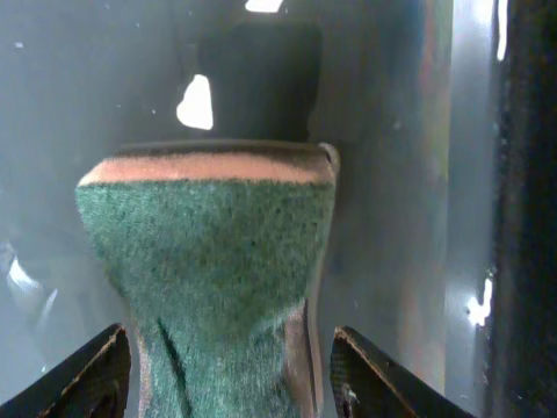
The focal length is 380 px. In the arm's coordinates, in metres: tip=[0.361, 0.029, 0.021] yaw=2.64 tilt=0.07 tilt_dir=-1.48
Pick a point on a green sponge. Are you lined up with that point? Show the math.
Green sponge: at (208, 267)
Going straight down, the gripper lands at: (227, 345)
Error right in the image ≈ -0.004 m
Error up in the image ≈ 0.026 m
Image right, in the arm's axes = (cos(yaw), sin(yaw)) = (cos(2.64), sin(2.64)) = (-0.877, 0.481)
Image up, in the arm's axes = (-sin(yaw), cos(yaw)) = (-0.481, -0.877)
Move = error right × image right + error up × image up = -0.004 × (-0.877, 0.481) + 0.026 × (-0.481, -0.877) = (-0.009, -0.025) m
Goal = tip + move = (0.361, 0.029) + (-0.009, -0.025) = (0.352, 0.004) m
Length of the move = √((-0.009)² + (-0.025)²) = 0.027 m
Lined up (within 0.02 m)? 0.027 ≥ 0.02, so no
